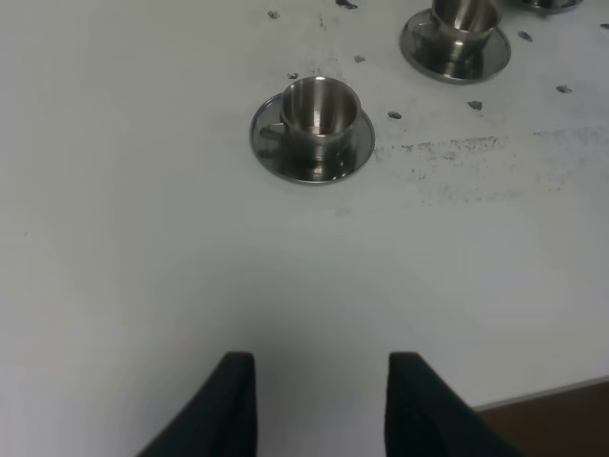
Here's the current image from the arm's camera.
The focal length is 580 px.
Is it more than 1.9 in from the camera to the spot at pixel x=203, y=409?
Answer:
yep
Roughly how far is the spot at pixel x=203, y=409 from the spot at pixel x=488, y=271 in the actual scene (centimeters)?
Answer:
33.4 cm
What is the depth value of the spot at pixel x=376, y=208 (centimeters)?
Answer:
42.0 cm
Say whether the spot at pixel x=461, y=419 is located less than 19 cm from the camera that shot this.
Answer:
yep
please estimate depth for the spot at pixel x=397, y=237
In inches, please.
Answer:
16.0 in
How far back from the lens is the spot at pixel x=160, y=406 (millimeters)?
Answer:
336 mm
